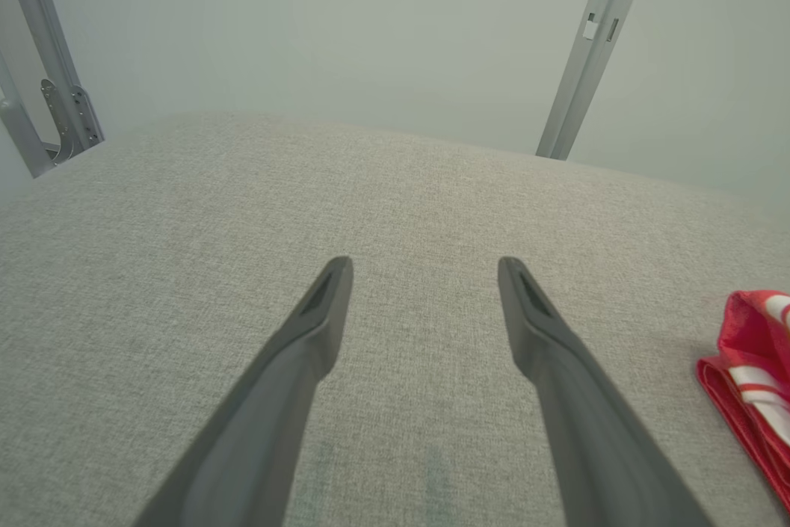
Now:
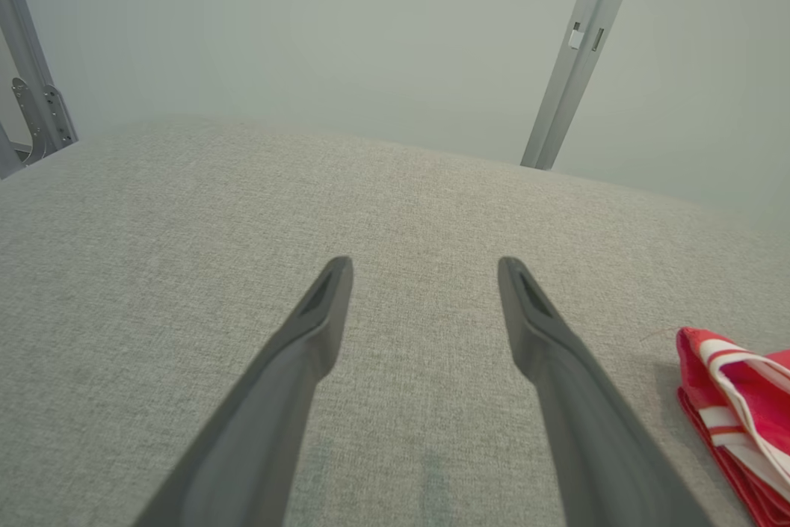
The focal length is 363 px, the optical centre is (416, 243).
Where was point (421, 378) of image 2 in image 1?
[448, 349]
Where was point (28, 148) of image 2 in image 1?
[57, 147]
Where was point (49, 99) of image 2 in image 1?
[76, 99]
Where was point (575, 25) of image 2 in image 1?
[590, 16]
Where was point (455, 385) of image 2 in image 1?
[480, 356]
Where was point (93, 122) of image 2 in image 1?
[117, 121]
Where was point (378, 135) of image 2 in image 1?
[394, 129]
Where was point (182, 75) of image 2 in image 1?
[204, 73]
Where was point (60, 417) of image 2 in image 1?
[120, 382]
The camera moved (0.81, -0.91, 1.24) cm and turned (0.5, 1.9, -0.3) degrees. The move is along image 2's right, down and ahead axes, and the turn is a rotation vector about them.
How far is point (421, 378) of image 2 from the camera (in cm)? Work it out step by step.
Same point in image 1: (448, 349)
Lens distortion: small
Without the rotation = (448, 349) rotated by (-0.5, -1.9, 0.3) degrees = (435, 352)
Parallax in y = 352 - 378 = -26 px
Pixels from centre = 352 - 243 = 109 px
Depth = (focal length * move down - pixels from centre * move ahead) / parallax = (363 * (-0.91) - 109 * 1.24) / (-26) = (-330.33 - 135.16) / (-26) = -465.49 / (-26) = 17.9 cm
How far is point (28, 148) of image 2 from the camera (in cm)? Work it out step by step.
Same point in image 1: (57, 147)
Lens distortion: too large to triangulate
Depth: about 76.3 cm
